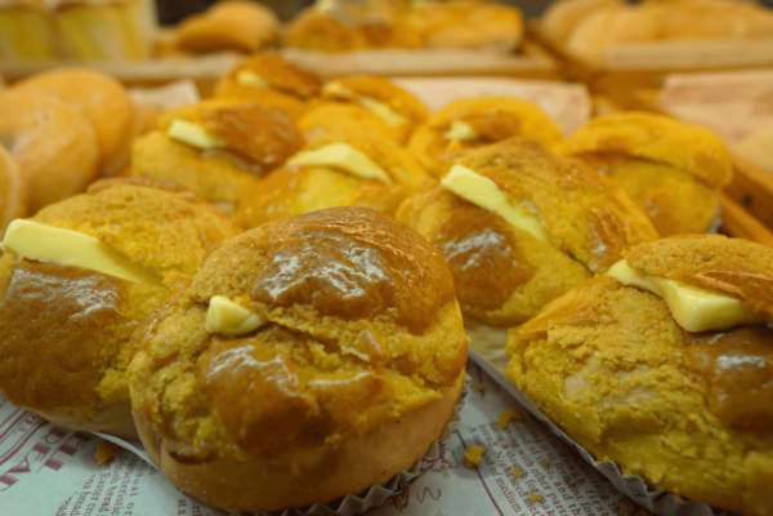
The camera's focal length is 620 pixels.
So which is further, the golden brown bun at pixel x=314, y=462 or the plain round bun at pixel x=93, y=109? the plain round bun
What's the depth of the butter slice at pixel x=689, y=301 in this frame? around 17.1 centimetres
